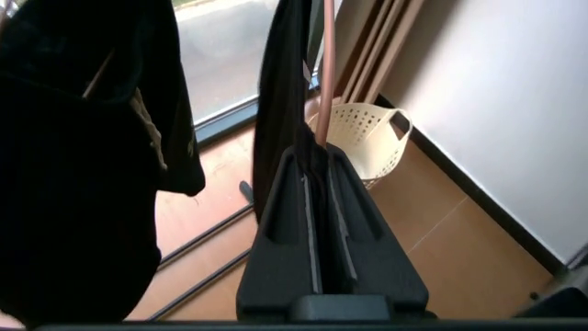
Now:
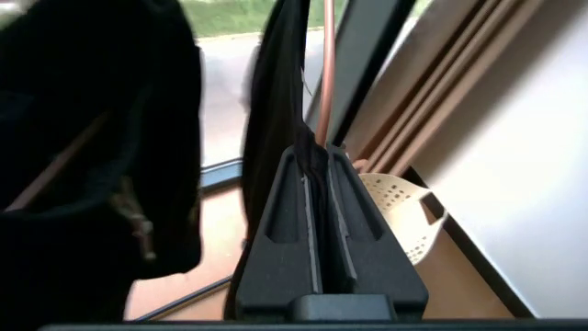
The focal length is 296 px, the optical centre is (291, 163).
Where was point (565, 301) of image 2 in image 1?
[518, 188]
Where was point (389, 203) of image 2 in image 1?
[364, 130]
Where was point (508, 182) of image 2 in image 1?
[465, 94]
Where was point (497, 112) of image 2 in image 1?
[449, 30]
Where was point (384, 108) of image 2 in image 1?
[346, 40]
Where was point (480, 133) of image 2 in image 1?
[436, 52]
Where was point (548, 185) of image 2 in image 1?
[498, 89]
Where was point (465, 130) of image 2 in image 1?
[423, 51]
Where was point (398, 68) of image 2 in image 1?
[352, 0]
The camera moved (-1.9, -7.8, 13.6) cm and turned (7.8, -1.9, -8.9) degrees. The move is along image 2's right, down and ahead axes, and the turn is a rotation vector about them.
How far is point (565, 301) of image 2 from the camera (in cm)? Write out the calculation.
Match in image 1: (518, 188)
Lens distortion: too large to triangulate
Depth ≈ 110.1 cm
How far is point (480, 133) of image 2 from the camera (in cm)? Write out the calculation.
Match in image 1: (436, 52)
Lens distortion: small
With the camera's turn undone = (436, 52) rotated by (-7.8, 1.9, 8.9) degrees = (455, 118)
Shift in x = 455 - 480 = -25 px
Pixels from centre = 455 - 291 = 164 px
Depth = (focal length * move right - pixels from centre * move ahead) / shift = (296 * (-1.9) - 164 * 13.6) / (-25) = (-562.4 - 2230.4) / (-25) = -2792.8 / (-25) = 111.7 cm
